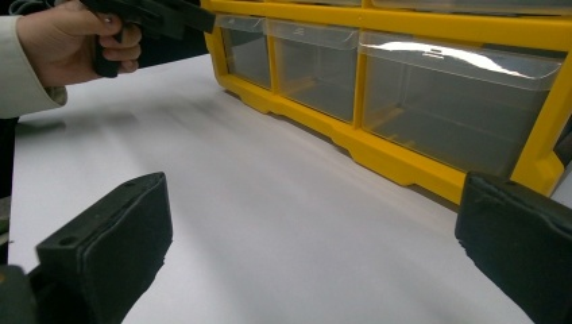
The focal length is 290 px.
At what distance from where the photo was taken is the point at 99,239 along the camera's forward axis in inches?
2.41

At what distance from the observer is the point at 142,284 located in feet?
0.25

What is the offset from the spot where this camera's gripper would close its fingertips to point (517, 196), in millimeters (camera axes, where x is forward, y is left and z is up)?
(-42, -48, 0)

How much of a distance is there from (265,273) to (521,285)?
0.13m

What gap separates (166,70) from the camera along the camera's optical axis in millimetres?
529

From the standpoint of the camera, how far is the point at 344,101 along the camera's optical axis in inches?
10.28

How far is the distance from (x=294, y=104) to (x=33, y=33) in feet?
0.88

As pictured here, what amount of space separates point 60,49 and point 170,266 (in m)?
0.27

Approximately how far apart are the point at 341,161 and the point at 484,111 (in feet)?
0.38

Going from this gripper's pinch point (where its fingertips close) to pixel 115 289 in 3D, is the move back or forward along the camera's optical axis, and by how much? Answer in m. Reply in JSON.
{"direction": "back", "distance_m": 0.046}

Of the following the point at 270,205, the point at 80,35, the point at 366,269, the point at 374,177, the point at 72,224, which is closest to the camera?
the point at 72,224

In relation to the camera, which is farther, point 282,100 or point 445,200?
point 282,100

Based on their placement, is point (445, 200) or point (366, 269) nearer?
point (366, 269)

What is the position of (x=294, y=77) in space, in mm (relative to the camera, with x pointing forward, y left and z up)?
(305, -10, 89)

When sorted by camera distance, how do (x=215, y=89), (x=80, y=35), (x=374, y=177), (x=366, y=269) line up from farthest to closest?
(x=215, y=89) → (x=80, y=35) → (x=374, y=177) → (x=366, y=269)

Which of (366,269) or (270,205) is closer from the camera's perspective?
(366,269)

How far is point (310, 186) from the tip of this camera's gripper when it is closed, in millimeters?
125

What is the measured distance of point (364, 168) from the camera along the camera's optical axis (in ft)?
0.83

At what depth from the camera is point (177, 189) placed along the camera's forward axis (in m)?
0.24

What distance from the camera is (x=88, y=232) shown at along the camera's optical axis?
0.06 meters

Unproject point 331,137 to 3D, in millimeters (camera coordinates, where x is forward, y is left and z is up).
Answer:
(274, -43, 24)

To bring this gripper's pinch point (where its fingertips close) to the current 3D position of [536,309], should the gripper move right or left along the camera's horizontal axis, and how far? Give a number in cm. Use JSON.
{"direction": "right", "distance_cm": 4.8}

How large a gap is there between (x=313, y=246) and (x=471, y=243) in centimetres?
11.3

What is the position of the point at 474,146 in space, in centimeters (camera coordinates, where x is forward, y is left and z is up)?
(18.7, -12.2, 1.1)

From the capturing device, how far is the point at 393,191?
0.743 feet

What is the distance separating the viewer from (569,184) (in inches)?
8.55

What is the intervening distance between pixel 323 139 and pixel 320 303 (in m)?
0.17
